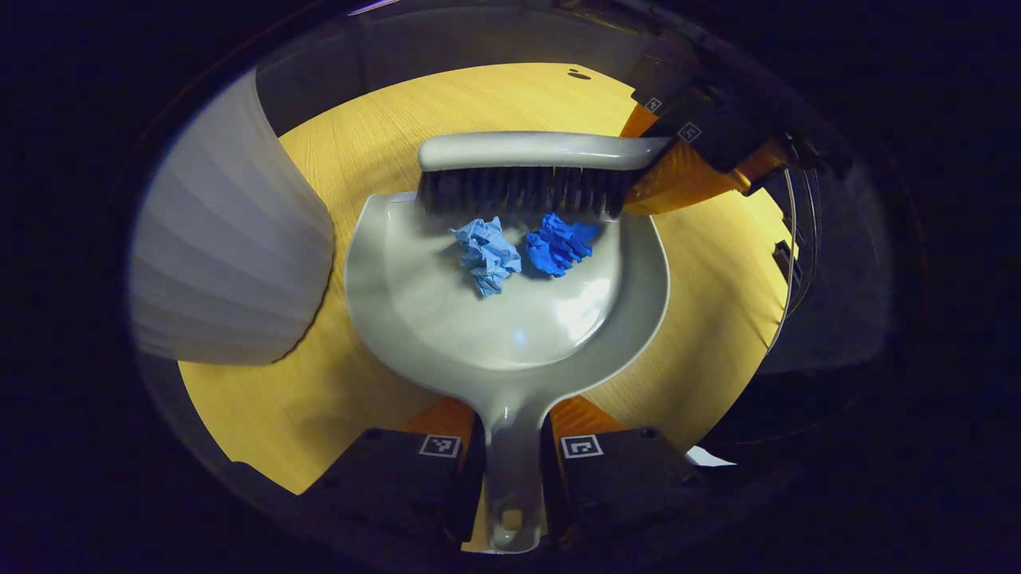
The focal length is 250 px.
Operator: Is the dark blue paper wad located at (557, 243) narrower than 8 cm or not? Answer yes or no.
Robot: Yes
Operator: Measured from the camera's view, what's the offset of the pale blue paper wad located at (486, 255) from the dark blue paper wad located at (557, 243) in left/right, up/down and forward/back?
Robot: 3.9 cm to the left, 0.9 cm down and 0.6 cm back
